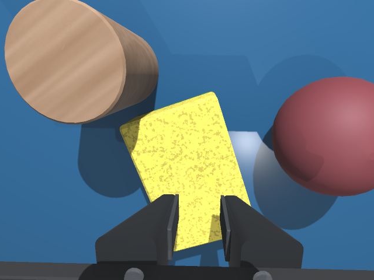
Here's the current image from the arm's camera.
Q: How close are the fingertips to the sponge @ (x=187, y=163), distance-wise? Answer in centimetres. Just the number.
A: 2.9
